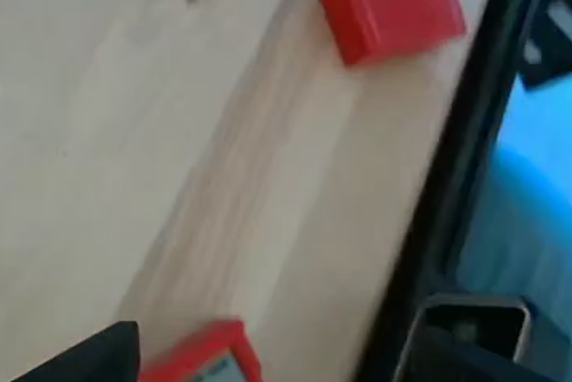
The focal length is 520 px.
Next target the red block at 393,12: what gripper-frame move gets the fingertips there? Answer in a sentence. Getting the fingertips onto the red block at 393,12 requires moving 57 mm right, 77 mm up and 132 mm forward.
